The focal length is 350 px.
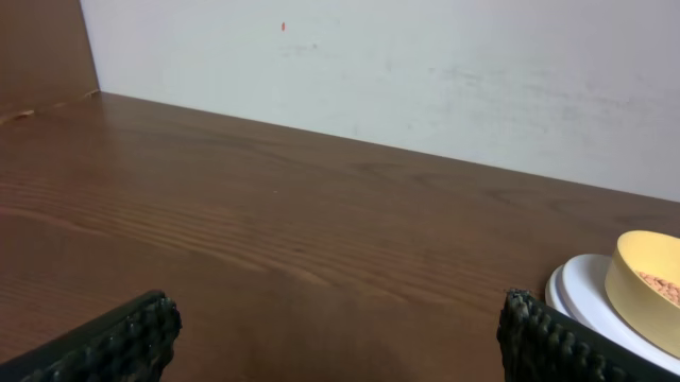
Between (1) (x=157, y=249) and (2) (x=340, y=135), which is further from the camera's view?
(2) (x=340, y=135)

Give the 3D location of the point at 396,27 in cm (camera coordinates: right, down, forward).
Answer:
(8.1, -24.4, 50.9)

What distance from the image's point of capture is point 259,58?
560 millimetres

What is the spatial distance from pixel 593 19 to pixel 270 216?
50.8 cm

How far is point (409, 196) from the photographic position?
0.467 metres

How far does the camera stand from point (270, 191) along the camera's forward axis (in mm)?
435

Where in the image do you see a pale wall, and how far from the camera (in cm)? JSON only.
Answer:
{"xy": [426, 64], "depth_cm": 53.2}

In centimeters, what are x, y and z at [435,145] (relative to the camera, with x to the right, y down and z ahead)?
(16.1, -8.0, 60.1)

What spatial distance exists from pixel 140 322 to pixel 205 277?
237 millimetres

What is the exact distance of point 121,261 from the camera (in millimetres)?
305

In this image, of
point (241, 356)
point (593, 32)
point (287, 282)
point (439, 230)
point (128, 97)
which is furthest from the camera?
point (128, 97)

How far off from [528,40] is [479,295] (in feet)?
1.259

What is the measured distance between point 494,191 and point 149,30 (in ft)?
1.984

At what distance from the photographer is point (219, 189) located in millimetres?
422

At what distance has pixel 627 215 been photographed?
0.504 metres

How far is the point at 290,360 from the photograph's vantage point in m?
0.249

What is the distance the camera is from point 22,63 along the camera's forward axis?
0.514 meters

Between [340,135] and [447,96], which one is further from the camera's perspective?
[340,135]
